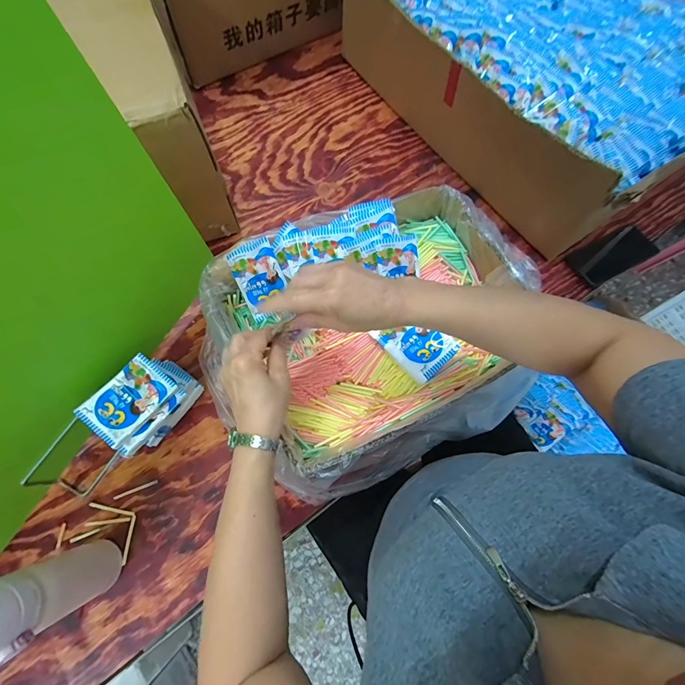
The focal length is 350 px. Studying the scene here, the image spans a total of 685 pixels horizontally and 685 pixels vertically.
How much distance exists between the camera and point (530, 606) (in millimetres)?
215

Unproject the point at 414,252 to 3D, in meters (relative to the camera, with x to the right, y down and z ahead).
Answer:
(0.103, -0.129, 0.499)

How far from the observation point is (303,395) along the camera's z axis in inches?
18.84

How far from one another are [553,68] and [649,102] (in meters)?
0.180

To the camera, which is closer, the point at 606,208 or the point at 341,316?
the point at 341,316

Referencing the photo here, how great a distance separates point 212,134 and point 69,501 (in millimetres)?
746

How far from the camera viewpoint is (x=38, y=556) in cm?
49.1

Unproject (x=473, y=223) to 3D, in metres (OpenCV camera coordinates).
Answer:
(0.197, -0.178, 0.522)

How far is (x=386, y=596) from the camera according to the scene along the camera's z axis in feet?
0.873

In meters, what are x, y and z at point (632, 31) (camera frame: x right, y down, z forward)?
(0.579, -0.622, 0.695)

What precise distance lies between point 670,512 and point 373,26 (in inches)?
34.95

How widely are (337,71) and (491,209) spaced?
0.513m

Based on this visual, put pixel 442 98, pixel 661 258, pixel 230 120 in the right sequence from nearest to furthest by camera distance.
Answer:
pixel 442 98, pixel 230 120, pixel 661 258

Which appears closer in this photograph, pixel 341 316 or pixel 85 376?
pixel 341 316

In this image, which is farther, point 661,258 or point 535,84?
point 661,258

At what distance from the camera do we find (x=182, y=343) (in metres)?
0.603

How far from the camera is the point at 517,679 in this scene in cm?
17.0

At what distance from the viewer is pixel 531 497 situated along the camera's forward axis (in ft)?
0.847

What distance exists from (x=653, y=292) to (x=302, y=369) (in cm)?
159.4

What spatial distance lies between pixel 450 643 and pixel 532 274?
549mm

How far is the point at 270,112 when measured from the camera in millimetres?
789

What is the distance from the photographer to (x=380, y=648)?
0.241m

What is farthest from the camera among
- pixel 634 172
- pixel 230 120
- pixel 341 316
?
pixel 230 120
